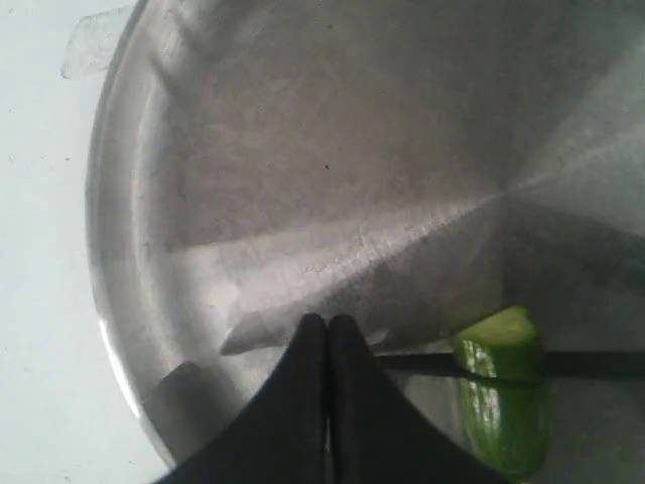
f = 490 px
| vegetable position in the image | (505, 393) |
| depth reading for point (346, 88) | 16.4 cm |
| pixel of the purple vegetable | no purple vegetable visible |
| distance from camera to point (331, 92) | 16.5 cm |
